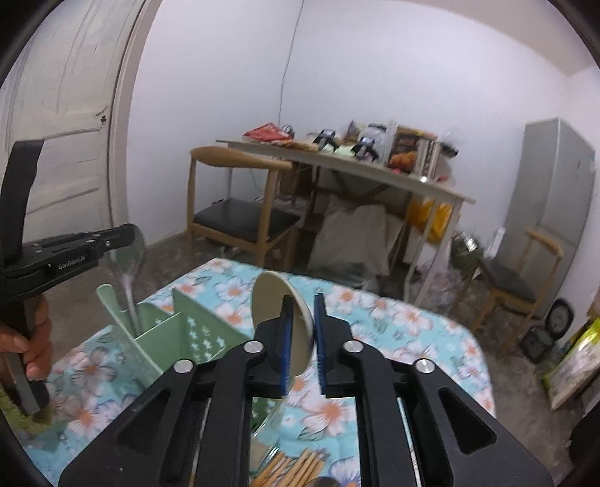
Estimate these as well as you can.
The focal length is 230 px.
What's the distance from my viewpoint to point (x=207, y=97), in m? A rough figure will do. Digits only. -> 1.33
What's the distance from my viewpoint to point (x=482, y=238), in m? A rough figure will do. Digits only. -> 1.75
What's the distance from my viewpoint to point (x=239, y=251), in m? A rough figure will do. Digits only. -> 1.46
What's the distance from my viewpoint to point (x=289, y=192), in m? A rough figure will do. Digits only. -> 1.76
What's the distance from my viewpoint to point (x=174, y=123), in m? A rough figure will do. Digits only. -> 1.18
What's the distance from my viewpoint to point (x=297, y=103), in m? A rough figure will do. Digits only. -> 2.07
